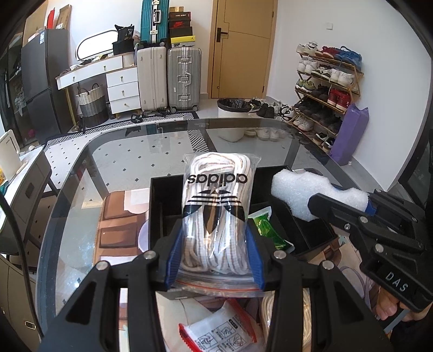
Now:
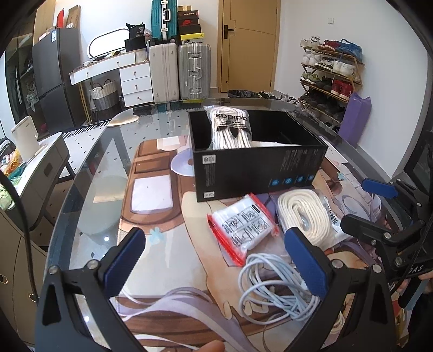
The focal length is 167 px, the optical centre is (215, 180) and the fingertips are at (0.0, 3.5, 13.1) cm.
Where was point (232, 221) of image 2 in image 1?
[205, 339]
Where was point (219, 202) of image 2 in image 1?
[194, 301]
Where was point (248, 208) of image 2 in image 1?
[225, 323]
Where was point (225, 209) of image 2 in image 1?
[199, 323]
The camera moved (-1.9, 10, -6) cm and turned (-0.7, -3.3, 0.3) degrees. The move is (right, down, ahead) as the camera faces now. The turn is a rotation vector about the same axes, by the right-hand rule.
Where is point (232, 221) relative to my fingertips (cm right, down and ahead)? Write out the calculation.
Same point in image 1: (205, 339)
Lens distortion: too large to triangulate
Depth: about 15.9 cm
Right of the camera: about 1.6 cm
Down from the camera: about 4.1 cm
Offset = (right, down, depth) - fingertips = (1.6, 4.1, 15.9) - (0.0, 3.5, 13.1) = (1.6, 0.6, 2.8) cm
Would closing now pinch that exact spot? no
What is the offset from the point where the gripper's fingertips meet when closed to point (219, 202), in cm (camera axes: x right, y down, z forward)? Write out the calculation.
Same point in image 1: (194, 301)
Lens distortion: too large to triangulate
Depth: about 20.5 cm
Right of the camera = (x - centre x) * depth / focal length = (219 - 215) * 20.5 / 167 = 0.5 cm
Down from the camera = (y - centre y) * depth / focal length = (202 - 180) * 20.5 / 167 = 2.7 cm
Offset = (right, down, depth) - fingertips = (0.5, 2.7, 20.5) - (0.0, 3.5, 13.1) = (0.5, -0.8, 7.4) cm
Would closing now pinch that exact spot? no
